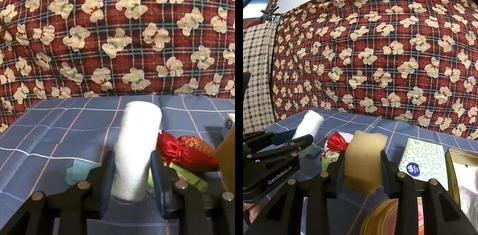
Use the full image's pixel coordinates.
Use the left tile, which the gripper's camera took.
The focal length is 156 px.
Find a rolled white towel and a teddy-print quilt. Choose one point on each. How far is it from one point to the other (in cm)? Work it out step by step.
Rolled white towel: pixel (137, 150), depth ≈ 11.0 cm
Teddy-print quilt: pixel (137, 18), depth ≈ 32.7 cm
Gap in the image plane ≈ 26.5 cm
Depth gap = 32.7 − 11.0 = 21.7 cm
Distance = √(gap in the image plane² + depth gap²) = √(26.5² + 21.7²) = 34.3 cm
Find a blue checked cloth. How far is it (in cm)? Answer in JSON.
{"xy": [40, 135], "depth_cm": 28.1}
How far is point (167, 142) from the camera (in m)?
0.165
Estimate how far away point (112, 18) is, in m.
0.328
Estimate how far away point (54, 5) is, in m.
0.301
